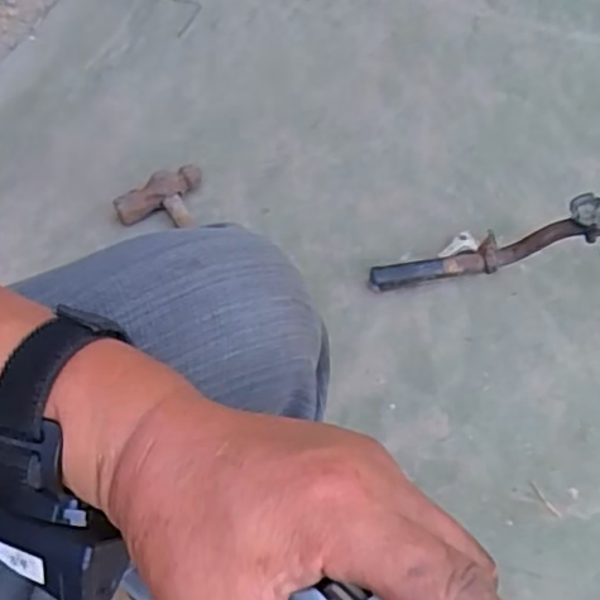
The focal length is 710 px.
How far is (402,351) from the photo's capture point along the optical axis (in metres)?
0.846

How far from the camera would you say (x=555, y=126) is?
98.2 centimetres

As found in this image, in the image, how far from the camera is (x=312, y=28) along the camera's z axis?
1.120 metres

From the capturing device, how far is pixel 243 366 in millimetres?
330

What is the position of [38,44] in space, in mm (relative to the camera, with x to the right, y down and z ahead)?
(-423, -411, 1163)

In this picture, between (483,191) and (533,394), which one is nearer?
(533,394)

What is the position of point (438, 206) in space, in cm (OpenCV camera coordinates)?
(18.0, -12.0, 93.4)

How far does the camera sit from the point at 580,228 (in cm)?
79.4

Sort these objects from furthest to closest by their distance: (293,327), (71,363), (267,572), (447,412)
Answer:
(447,412), (293,327), (71,363), (267,572)

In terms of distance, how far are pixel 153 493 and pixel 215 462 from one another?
0.022m

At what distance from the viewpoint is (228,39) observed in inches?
43.90

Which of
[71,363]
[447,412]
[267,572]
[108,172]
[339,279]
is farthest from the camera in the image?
[108,172]

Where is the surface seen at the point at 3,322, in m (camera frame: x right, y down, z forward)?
(-0.112, 0.009, 0.266)

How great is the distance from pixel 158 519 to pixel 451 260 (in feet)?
2.309

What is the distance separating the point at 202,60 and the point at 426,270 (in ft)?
1.593

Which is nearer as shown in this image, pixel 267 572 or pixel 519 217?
pixel 267 572

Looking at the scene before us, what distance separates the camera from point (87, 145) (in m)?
1.040

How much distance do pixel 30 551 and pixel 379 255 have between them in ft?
2.218

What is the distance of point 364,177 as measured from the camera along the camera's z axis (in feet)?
3.205

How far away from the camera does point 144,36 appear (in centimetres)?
114.3

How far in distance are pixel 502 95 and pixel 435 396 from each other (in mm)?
469

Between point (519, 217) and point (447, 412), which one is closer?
point (447, 412)

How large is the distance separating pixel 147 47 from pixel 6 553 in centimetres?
100.5
